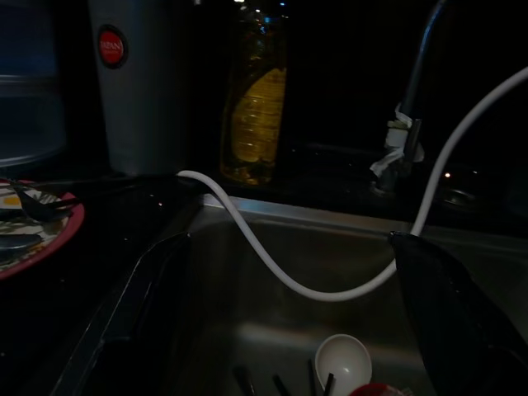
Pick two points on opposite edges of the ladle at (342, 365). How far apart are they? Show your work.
Actual size ≈ 7.3 cm
Endpoints: (314, 365), (371, 365)
Size in the image = 371 - 314 = 57 px
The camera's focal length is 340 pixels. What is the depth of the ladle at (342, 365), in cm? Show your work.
Distance = focal length × actual size / size in the image = 340 × 7.3 / 57 = 43.5 cm
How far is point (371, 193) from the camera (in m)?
0.499
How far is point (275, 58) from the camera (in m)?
0.450
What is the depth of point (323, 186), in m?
0.509
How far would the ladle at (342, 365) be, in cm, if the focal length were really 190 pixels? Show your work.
Distance = focal length × actual size / size in the image = 190 × 7.3 / 57 = 24.3 cm
